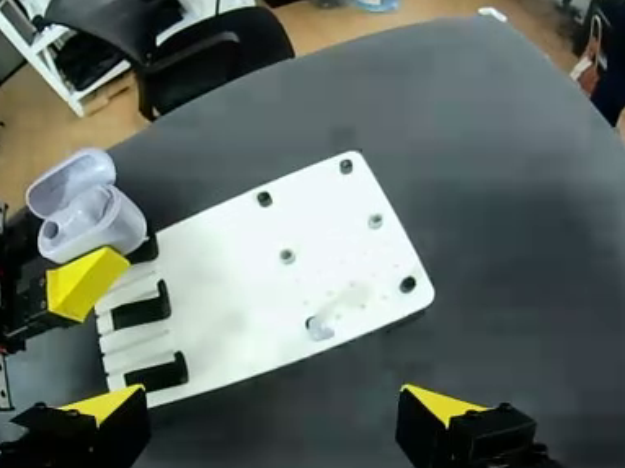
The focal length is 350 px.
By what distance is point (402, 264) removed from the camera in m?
0.275

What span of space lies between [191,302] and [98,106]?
6.203ft

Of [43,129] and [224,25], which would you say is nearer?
[224,25]

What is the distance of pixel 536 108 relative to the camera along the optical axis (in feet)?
1.127

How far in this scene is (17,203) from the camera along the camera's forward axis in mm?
1448

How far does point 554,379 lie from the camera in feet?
0.738

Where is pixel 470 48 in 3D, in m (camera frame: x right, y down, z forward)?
(0.223, -0.264, 0.396)

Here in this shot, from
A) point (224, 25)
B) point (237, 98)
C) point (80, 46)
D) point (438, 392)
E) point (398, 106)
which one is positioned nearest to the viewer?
point (438, 392)

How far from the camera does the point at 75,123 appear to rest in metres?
1.620

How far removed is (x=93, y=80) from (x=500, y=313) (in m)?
2.039

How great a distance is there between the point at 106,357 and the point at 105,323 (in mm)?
34

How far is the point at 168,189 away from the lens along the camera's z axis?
0.345 meters

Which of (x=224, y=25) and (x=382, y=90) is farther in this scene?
(x=224, y=25)

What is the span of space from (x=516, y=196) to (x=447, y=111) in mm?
120

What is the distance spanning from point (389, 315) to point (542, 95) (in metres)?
0.361

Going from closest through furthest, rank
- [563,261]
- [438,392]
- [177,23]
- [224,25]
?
[438,392]
[563,261]
[224,25]
[177,23]

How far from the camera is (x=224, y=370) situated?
0.836ft

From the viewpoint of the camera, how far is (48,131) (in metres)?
1.654

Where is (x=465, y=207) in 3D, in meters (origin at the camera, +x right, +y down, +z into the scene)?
(0.142, -0.027, 0.298)

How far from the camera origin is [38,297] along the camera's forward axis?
11.9 cm

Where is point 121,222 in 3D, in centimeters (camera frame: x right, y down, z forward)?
(-8.0, -0.7, 13.1)

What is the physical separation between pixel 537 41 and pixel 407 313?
217.1 centimetres

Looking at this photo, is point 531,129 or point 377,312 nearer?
point 377,312
